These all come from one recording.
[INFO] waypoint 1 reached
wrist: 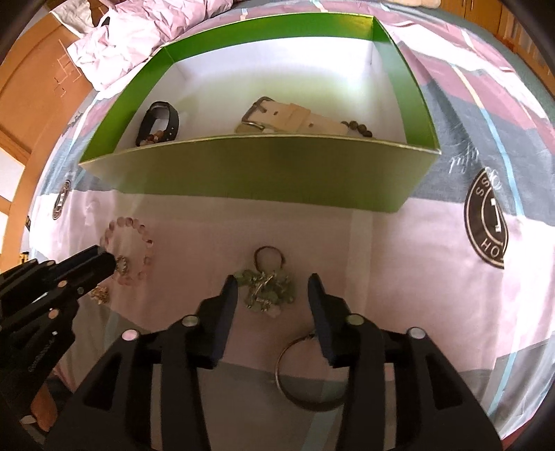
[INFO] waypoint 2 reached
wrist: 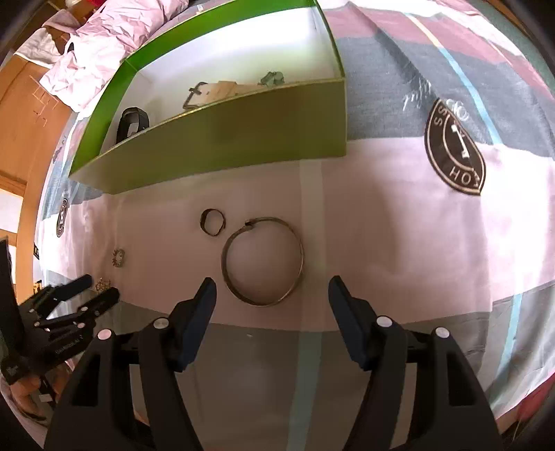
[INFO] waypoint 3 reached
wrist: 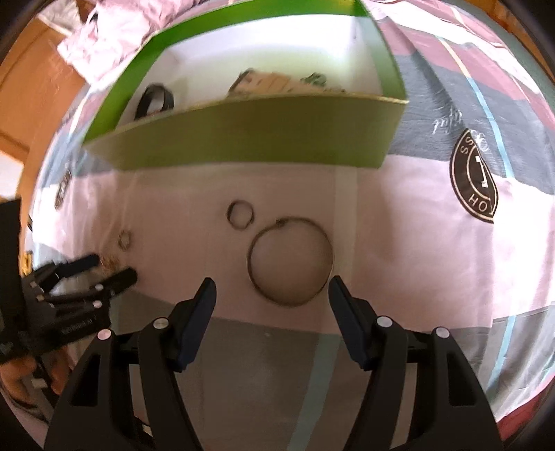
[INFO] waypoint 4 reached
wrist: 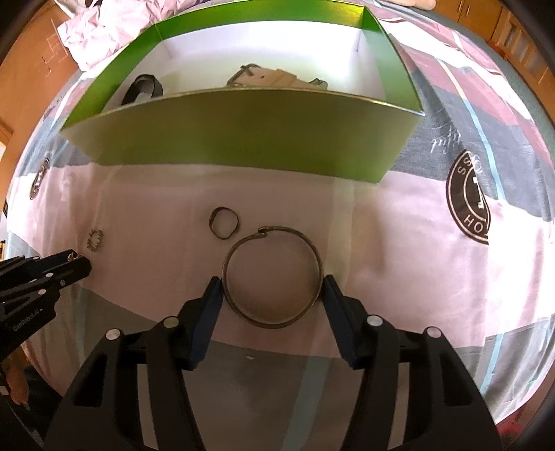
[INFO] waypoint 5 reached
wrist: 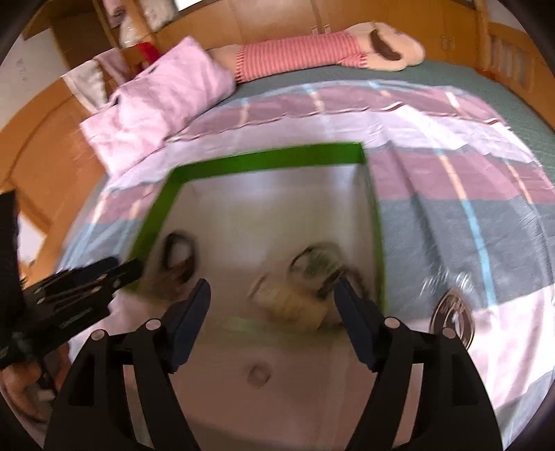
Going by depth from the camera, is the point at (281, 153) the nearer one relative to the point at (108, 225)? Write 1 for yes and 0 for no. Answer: 1
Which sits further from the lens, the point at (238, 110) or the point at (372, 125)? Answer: point at (238, 110)
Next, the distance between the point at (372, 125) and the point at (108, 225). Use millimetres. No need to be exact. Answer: 616
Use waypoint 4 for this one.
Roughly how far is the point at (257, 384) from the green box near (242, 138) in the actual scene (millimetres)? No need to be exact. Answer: 150
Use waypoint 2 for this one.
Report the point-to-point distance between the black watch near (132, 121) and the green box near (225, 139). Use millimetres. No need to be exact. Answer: 207
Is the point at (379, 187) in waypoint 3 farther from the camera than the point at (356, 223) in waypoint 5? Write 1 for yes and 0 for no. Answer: 0
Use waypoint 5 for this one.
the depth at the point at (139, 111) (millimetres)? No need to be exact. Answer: 474
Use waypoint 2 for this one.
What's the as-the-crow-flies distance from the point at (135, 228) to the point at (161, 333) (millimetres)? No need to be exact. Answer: 161
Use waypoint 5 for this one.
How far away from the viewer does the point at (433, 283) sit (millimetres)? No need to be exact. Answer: 167
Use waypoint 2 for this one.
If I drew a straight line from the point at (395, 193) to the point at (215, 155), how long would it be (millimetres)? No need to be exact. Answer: 127
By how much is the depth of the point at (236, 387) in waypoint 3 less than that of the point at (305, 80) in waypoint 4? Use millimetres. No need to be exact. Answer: 44
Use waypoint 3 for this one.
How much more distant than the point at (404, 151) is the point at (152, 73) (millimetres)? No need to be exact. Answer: 61
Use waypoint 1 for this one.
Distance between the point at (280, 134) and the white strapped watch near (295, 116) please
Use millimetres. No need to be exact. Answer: 29
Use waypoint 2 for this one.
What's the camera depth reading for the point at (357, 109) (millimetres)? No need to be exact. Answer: 143
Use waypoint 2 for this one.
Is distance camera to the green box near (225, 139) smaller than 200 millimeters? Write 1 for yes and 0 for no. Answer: 1
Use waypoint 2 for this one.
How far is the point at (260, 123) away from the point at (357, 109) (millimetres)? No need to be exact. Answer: 90
